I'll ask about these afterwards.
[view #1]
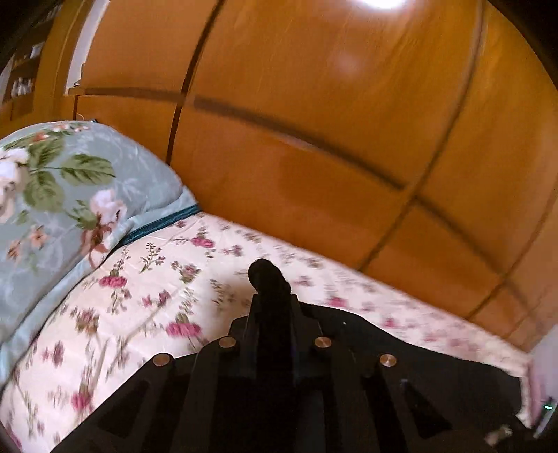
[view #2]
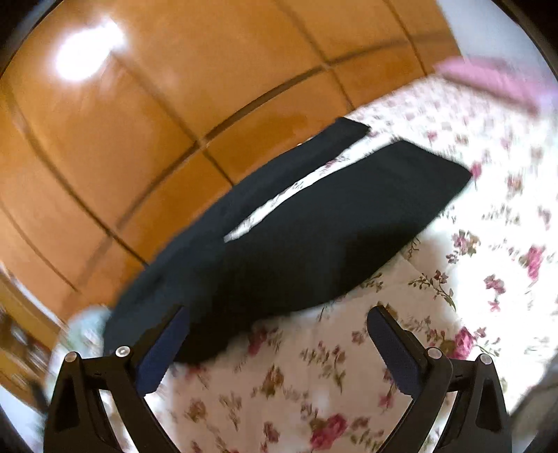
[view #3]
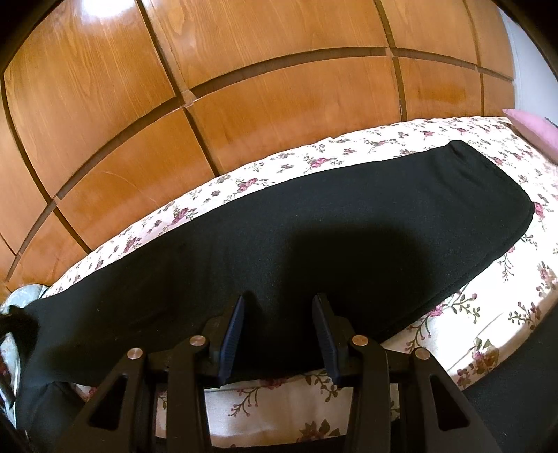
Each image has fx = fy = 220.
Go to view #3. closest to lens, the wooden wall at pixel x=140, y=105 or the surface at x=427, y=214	the surface at x=427, y=214
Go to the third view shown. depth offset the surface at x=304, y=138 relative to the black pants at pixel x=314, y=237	20 centimeters
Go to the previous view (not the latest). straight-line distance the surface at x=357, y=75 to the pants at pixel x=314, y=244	53 centimeters
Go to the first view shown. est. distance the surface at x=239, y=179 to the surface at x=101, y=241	22 centimeters
